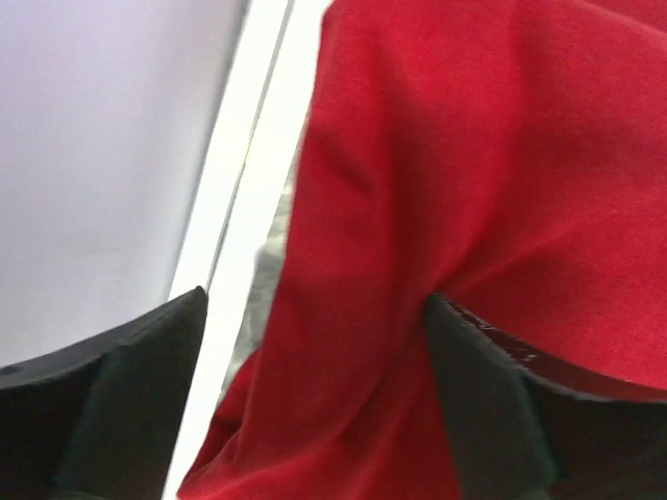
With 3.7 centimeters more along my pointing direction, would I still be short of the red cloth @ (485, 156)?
no
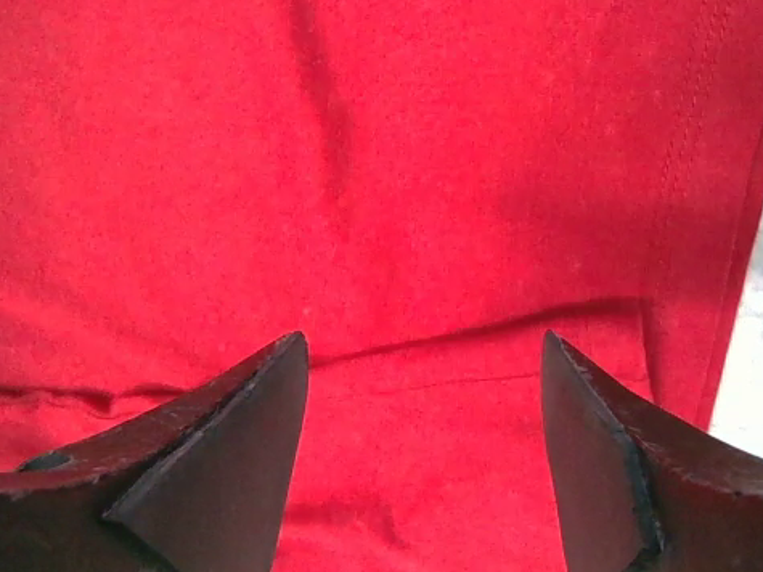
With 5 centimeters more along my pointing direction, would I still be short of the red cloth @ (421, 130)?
yes
